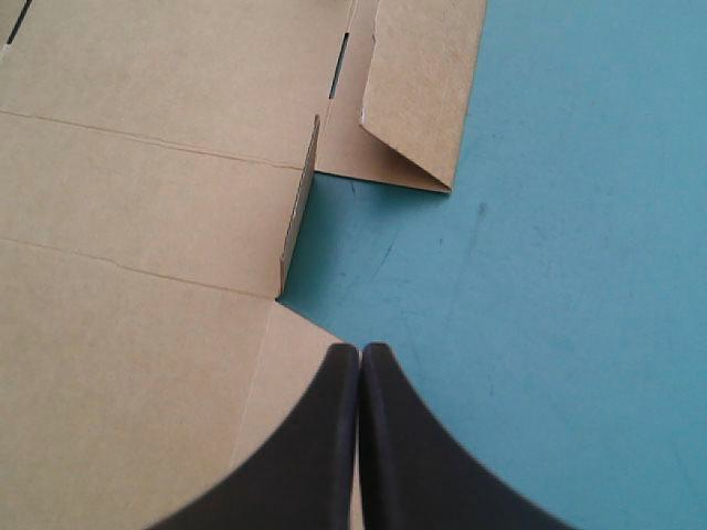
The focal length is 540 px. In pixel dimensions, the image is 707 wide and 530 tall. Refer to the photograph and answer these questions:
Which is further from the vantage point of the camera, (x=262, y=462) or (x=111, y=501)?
(x=111, y=501)

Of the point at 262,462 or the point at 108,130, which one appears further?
the point at 108,130

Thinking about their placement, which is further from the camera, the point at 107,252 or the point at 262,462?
the point at 107,252

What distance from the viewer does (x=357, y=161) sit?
40.7 cm

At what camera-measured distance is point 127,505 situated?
1.131 feet

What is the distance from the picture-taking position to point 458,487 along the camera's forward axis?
0.069 metres

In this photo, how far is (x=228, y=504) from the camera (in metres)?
0.063

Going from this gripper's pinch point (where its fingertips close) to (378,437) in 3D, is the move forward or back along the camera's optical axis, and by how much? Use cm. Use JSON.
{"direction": "back", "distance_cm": 4.0}

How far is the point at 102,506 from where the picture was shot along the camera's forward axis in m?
0.345

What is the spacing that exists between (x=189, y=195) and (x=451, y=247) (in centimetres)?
19.5

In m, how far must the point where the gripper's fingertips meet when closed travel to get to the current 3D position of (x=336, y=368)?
0.021

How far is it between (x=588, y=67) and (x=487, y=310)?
0.206 meters

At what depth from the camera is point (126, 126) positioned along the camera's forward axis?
0.425 m

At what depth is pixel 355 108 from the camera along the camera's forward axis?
16.52 inches

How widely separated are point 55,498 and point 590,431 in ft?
1.110

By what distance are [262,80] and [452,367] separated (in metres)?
0.260

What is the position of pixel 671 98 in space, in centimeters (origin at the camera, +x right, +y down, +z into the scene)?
(23.6, -10.4, 40.8)

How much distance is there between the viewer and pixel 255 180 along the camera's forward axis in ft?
1.334

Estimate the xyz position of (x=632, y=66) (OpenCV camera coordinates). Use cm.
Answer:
(21.2, -13.1, 41.8)

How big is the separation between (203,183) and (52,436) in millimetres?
196

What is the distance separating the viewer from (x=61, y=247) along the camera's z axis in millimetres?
396

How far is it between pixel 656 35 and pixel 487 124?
152 mm

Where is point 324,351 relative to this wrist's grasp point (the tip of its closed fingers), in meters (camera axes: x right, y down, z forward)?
(-0.020, 0.043, 0.244)

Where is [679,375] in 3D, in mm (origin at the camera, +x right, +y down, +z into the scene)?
(207, 86, 348)

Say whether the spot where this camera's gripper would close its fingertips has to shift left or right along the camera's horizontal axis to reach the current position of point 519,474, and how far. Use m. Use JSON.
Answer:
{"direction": "right", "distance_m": 0.101}
